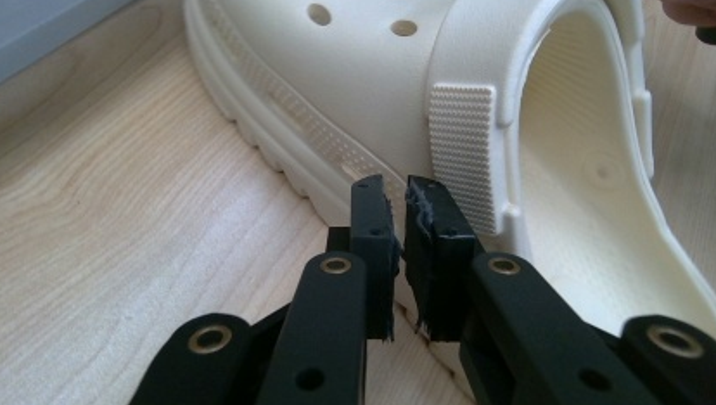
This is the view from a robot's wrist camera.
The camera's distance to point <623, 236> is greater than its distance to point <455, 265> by 3.2 in.
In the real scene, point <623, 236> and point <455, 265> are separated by 4.9 in, point to point.
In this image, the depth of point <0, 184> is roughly 5.2 in.
